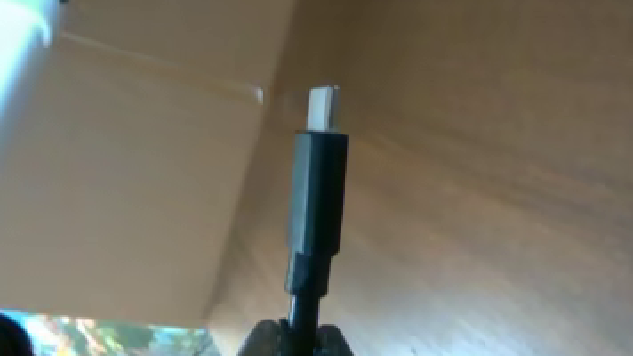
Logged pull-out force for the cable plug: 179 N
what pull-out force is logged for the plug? 179 N
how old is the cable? can't tell from the photo
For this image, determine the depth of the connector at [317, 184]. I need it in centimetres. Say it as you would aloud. Nine centimetres
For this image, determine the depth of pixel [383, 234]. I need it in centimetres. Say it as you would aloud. Fifty-six centimetres
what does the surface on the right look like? brown, wood-like surface
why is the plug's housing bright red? It isn't red, the plug's housing is black.
